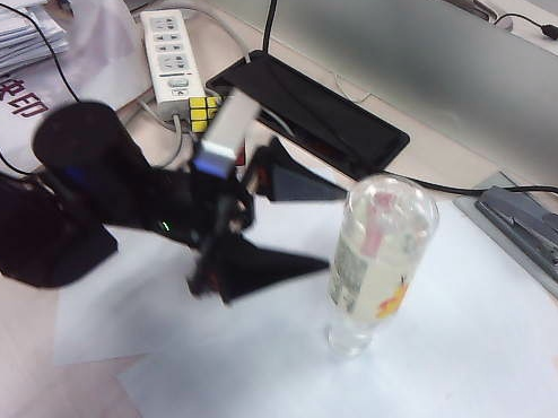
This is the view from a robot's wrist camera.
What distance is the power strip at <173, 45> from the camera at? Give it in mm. 663 millimetres
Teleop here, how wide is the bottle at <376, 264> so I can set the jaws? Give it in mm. 59 millimetres
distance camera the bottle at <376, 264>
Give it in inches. 13.3 inches
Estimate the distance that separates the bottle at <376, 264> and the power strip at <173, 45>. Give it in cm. 47.8 centimetres
